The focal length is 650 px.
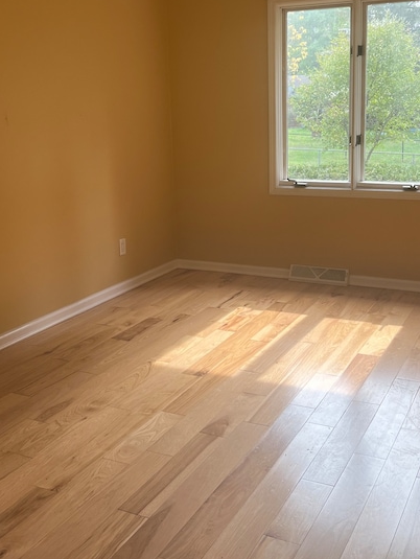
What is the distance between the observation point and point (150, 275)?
5377mm

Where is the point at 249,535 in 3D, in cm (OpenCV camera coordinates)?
(13, 85, 226)

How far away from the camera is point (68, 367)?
369 cm

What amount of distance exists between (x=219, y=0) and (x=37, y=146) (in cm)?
200

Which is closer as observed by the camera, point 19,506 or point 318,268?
point 19,506

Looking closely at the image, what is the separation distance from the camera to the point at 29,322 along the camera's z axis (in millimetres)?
4197

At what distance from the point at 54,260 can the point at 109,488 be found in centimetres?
209

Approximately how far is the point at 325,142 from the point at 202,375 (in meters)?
2.27

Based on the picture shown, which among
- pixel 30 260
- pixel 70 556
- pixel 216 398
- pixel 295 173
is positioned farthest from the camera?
pixel 295 173

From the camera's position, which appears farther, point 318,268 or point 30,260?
point 318,268

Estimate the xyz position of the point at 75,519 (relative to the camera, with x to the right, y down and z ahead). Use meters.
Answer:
(-0.46, 0.83, 2.38)

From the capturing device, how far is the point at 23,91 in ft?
12.8

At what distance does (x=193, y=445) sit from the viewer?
2819mm

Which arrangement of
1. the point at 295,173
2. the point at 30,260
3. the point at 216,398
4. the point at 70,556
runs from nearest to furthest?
the point at 70,556 < the point at 216,398 < the point at 30,260 < the point at 295,173

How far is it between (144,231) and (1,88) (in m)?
1.80

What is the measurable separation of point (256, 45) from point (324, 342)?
7.94 ft

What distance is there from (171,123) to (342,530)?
3.91m

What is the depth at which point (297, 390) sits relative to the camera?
10.8ft

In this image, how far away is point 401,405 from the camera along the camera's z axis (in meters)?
3.08

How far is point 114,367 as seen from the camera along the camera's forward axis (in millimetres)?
3657

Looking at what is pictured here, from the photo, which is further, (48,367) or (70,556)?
(48,367)

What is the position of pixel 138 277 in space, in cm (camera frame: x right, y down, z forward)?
(-56, -2, 522)

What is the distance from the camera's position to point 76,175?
174 inches
